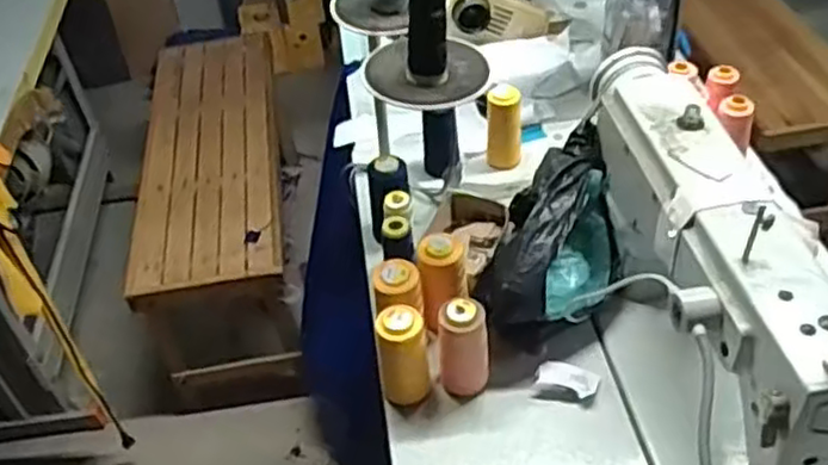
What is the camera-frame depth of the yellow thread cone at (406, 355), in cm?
77.2
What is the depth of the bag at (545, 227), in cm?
86.0
